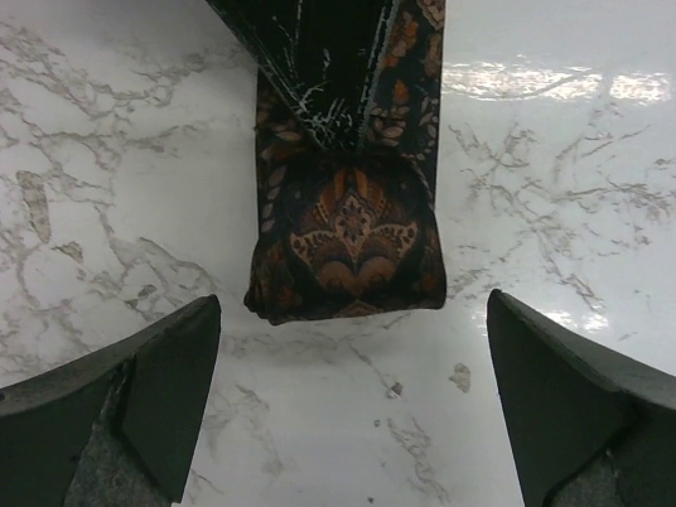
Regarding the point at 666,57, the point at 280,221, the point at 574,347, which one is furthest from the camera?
the point at 666,57

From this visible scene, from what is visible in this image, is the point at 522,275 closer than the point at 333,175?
No

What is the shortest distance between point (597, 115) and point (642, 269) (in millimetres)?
58

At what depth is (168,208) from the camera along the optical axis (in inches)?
7.10

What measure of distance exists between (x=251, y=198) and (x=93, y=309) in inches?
2.84

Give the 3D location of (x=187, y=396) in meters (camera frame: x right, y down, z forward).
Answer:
(-0.037, 0.035, 0.123)

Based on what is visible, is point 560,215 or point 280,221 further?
point 560,215

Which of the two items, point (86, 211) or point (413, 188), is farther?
point (86, 211)

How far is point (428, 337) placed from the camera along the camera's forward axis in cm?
18.1

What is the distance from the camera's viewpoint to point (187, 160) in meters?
0.178

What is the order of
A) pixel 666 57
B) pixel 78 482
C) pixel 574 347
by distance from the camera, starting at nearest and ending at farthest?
pixel 78 482, pixel 574 347, pixel 666 57

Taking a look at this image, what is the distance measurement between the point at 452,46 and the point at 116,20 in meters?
0.118

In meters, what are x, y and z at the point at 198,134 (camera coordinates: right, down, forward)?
(-0.049, -0.042, 0.177)

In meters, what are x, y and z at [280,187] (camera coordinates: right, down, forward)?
(-0.016, -0.019, 0.140)

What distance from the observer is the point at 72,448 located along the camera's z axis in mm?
75

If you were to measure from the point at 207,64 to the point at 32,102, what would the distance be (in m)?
0.065

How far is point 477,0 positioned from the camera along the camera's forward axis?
167mm

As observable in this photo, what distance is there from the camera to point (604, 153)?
0.559 ft

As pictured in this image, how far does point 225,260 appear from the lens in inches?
7.14

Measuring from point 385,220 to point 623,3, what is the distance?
0.389 feet

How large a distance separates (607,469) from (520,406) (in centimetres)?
4.2

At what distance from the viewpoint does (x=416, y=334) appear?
18.1cm

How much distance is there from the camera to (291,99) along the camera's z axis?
0.488 feet
